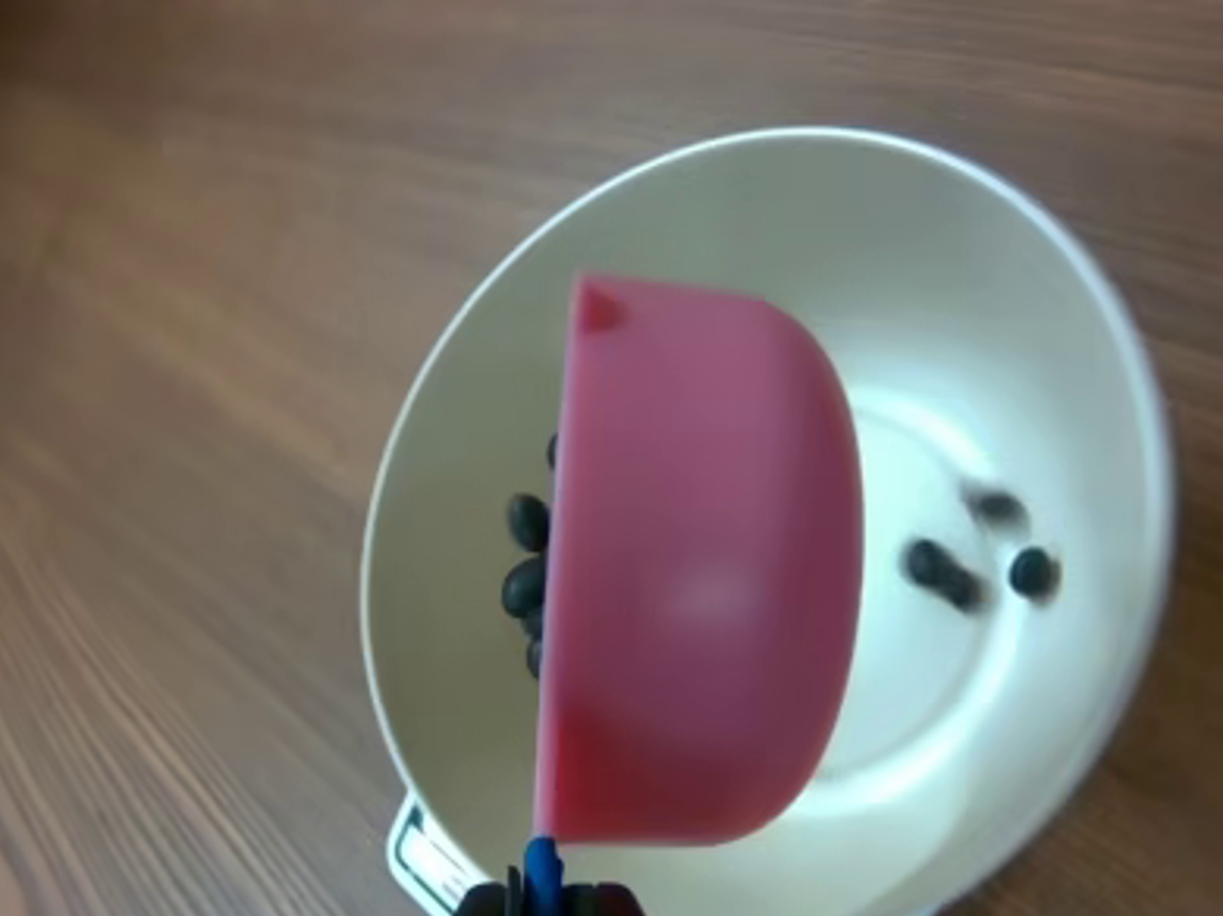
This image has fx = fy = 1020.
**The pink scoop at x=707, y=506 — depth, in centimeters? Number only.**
8.9

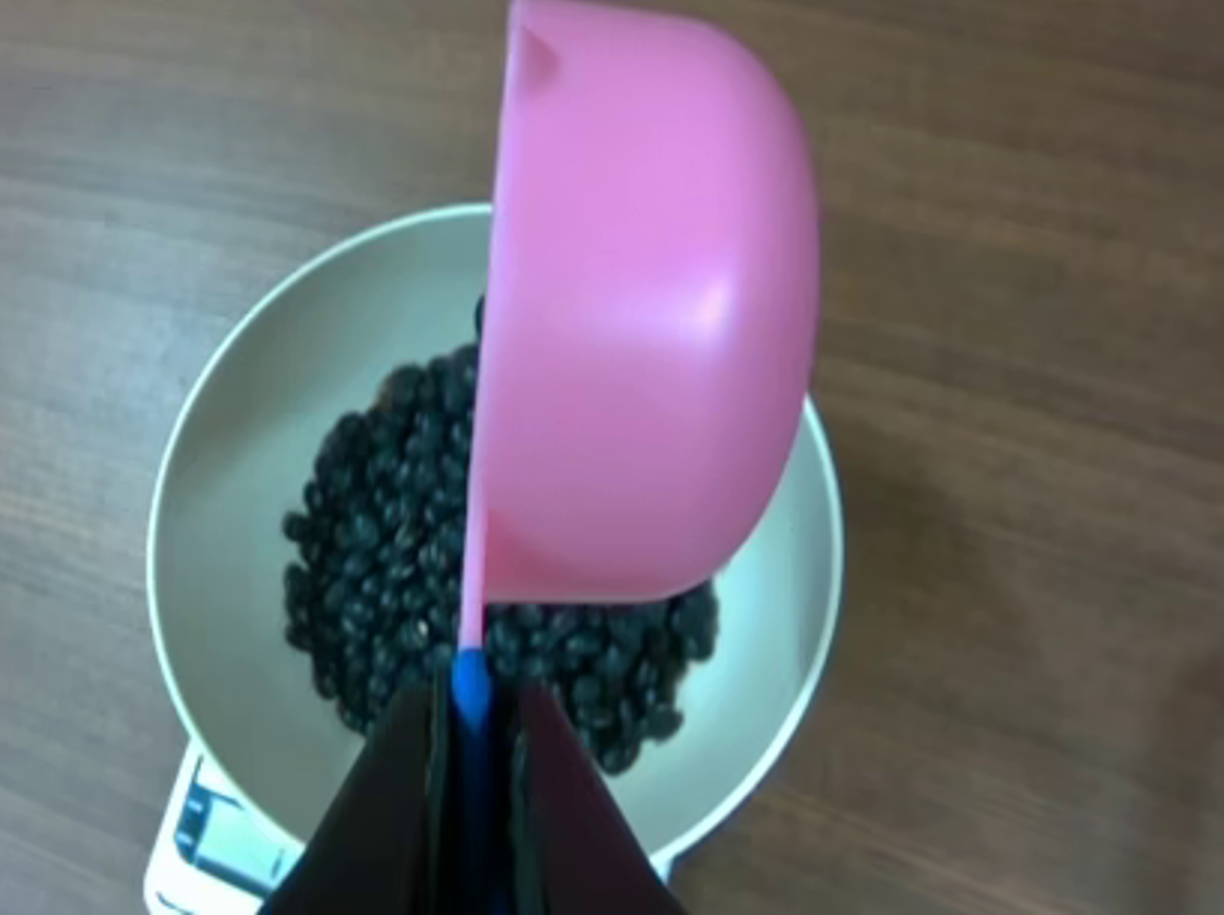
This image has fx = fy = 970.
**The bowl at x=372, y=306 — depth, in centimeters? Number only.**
27.5

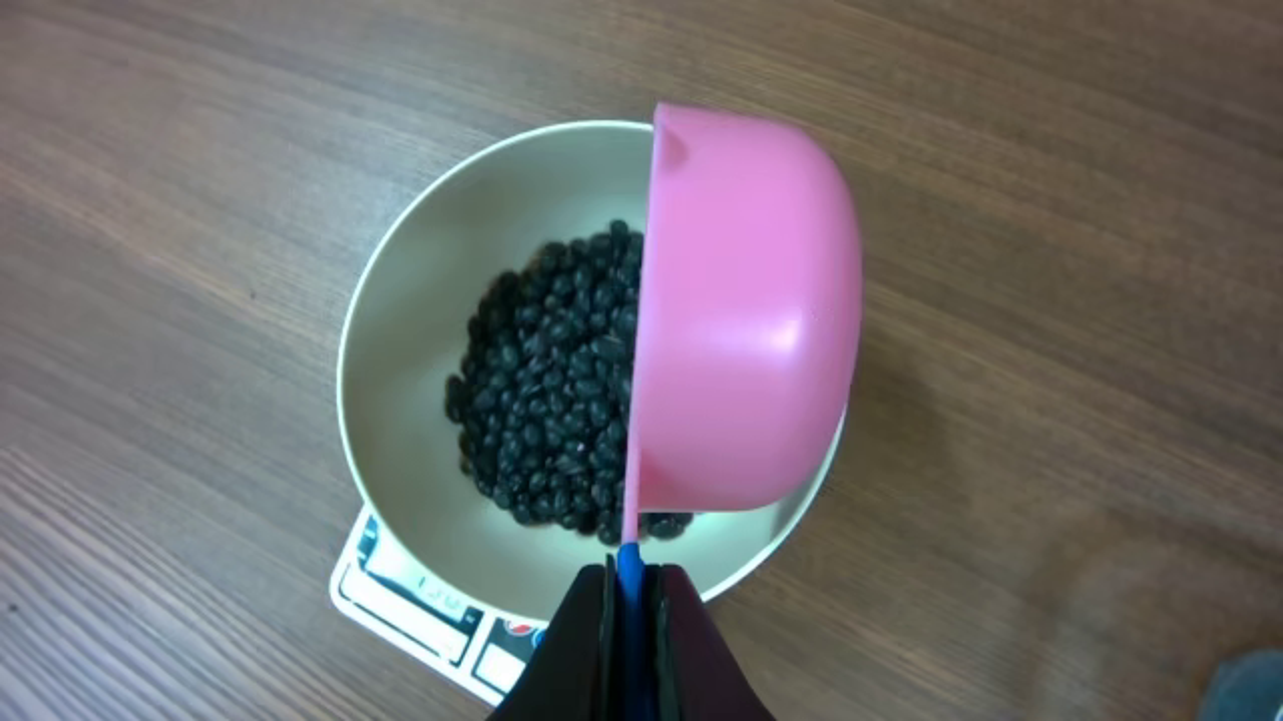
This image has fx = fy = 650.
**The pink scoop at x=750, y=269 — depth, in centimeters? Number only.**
8.9

